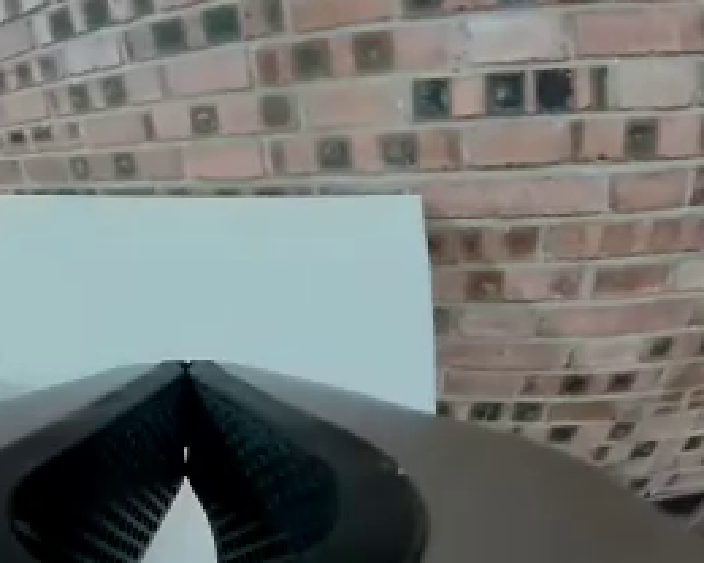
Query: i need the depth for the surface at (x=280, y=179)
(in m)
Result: Depth: 0.525 metres.
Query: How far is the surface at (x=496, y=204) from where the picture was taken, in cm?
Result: It's 51.8 centimetres away.
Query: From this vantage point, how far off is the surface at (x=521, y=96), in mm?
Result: About 444 millimetres from the camera.
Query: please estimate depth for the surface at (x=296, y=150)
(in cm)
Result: Approximately 49.9 centimetres.
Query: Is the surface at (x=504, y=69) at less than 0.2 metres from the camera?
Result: nope
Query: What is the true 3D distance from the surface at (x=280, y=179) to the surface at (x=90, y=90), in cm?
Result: My estimate is 32.2 centimetres.
